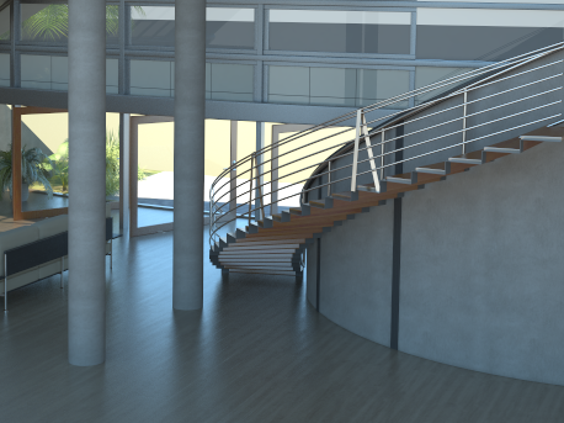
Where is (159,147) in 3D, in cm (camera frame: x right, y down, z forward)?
(-202, -107, 1818)

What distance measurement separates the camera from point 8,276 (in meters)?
13.7

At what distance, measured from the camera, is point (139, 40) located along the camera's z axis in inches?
711

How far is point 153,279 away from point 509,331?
575 centimetres

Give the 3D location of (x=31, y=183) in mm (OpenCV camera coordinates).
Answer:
(-4366, -511, 19351)

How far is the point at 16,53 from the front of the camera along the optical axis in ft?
63.6

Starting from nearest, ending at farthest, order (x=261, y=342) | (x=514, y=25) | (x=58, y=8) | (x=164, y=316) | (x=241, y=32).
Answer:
(x=261, y=342), (x=164, y=316), (x=514, y=25), (x=241, y=32), (x=58, y=8)

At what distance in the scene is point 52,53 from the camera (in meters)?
19.0

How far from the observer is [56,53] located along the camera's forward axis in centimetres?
1891

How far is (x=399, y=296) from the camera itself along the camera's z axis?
12.1 meters

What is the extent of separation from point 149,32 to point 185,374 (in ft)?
26.5

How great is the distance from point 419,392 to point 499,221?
6.24ft

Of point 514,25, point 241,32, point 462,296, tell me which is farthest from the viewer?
point 241,32

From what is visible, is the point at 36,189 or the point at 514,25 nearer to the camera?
the point at 514,25

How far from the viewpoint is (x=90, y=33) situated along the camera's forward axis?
11.0 metres

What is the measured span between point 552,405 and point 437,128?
3.01 meters

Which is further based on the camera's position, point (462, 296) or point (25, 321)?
point (25, 321)

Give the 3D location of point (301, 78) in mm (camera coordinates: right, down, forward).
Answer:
(298, -2079, 16980)

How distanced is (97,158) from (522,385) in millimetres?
4899

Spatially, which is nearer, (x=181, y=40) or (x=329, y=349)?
(x=329, y=349)

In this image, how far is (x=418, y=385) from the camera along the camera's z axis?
1113 centimetres

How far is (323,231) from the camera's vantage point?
13.0 metres

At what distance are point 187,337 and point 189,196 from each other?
182cm
